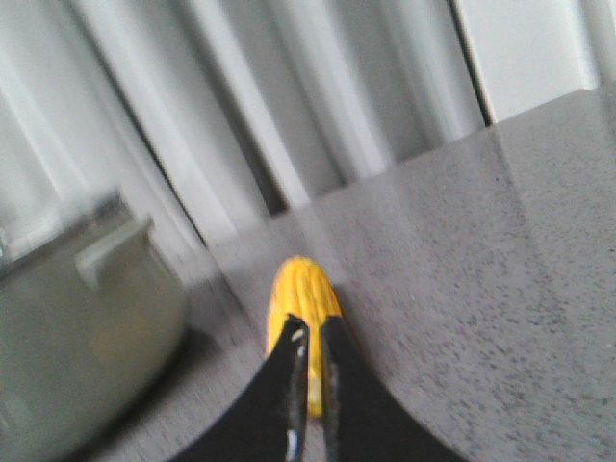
Query: Along the tool's pointing axis, how far past the tip is the yellow corn at [302, 293]?
Result: 17 cm
